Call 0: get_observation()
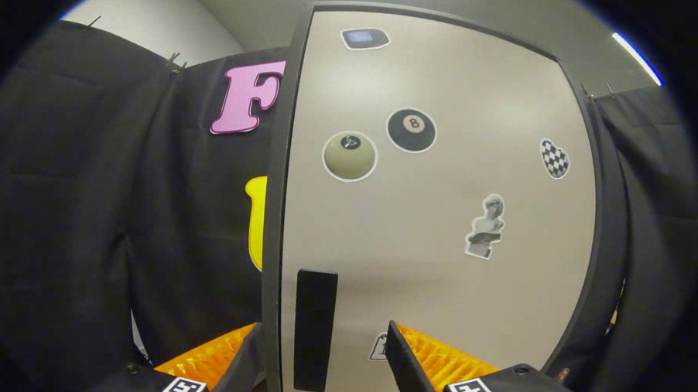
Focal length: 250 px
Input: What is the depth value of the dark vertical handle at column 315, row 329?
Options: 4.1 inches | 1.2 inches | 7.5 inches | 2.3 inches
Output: 7.5 inches
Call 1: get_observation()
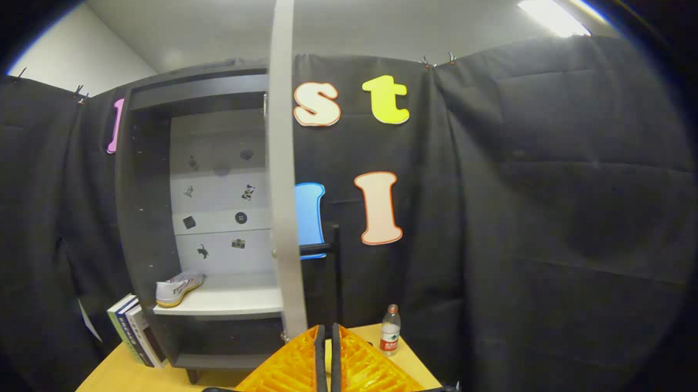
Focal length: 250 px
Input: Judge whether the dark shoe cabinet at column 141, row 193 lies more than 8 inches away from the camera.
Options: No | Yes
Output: Yes
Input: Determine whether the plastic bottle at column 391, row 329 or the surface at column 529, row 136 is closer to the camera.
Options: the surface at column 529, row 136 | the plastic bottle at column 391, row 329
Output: the plastic bottle at column 391, row 329
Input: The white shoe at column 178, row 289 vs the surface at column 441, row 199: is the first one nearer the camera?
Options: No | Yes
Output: Yes
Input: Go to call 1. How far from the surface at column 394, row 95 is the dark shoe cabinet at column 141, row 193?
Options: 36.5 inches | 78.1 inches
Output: 36.5 inches
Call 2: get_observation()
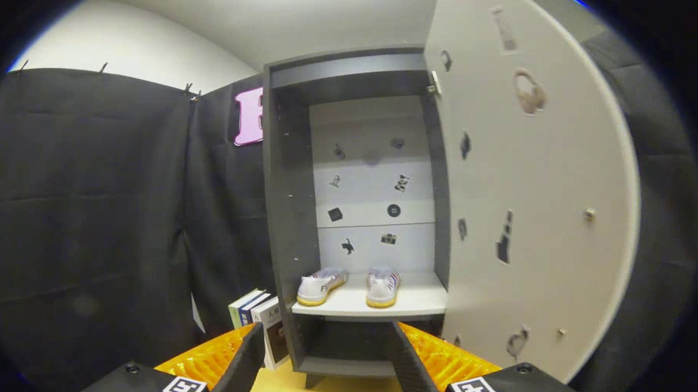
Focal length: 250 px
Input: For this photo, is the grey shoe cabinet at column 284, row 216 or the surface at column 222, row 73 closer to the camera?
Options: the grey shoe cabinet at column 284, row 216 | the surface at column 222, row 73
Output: the grey shoe cabinet at column 284, row 216
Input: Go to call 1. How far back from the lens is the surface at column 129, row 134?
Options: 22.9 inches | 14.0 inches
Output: 14.0 inches
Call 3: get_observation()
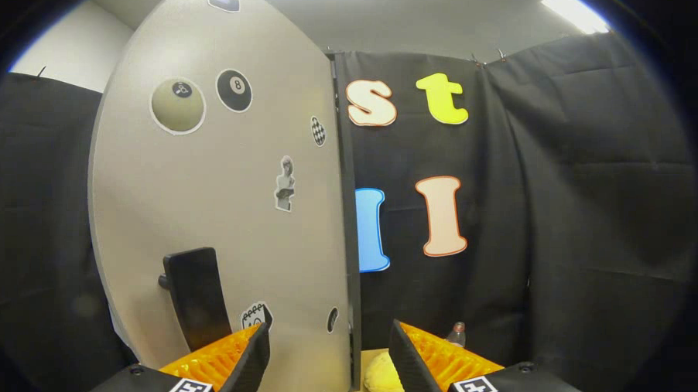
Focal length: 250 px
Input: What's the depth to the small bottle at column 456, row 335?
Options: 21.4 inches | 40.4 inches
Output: 21.4 inches
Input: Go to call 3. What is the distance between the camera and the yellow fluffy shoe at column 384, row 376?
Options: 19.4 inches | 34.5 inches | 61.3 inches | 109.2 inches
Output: 19.4 inches
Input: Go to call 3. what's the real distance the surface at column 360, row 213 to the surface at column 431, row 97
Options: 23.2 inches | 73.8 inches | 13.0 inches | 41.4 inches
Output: 23.2 inches
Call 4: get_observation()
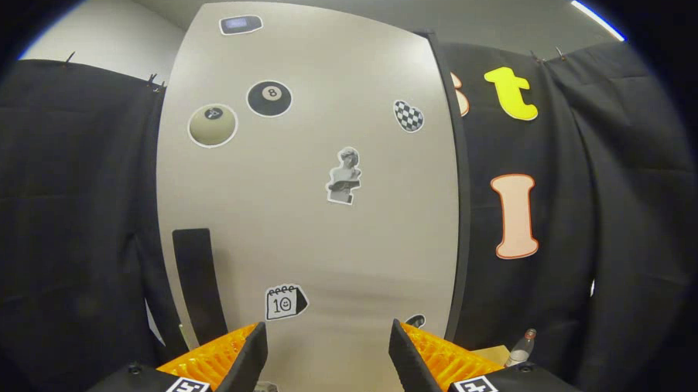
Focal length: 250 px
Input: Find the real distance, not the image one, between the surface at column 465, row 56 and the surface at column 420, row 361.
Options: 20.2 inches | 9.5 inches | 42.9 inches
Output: 42.9 inches
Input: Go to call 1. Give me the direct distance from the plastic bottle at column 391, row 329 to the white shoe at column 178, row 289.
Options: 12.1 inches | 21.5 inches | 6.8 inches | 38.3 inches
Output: 21.5 inches
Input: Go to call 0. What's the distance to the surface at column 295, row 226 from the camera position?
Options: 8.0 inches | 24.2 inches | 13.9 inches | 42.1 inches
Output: 8.0 inches
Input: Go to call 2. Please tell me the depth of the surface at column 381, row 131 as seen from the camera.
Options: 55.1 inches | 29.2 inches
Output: 29.2 inches
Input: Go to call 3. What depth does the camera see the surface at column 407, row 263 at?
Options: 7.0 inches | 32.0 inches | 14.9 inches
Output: 32.0 inches
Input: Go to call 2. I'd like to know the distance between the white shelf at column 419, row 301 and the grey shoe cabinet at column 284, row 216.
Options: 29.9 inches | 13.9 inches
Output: 13.9 inches
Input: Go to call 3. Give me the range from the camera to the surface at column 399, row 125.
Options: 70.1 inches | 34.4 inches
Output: 34.4 inches
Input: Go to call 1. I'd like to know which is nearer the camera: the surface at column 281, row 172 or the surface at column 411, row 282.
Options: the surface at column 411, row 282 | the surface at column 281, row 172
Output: the surface at column 281, row 172
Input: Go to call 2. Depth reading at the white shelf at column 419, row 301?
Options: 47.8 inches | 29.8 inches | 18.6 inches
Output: 18.6 inches
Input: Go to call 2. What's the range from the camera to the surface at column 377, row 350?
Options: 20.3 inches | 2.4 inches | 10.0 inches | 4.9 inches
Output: 20.3 inches
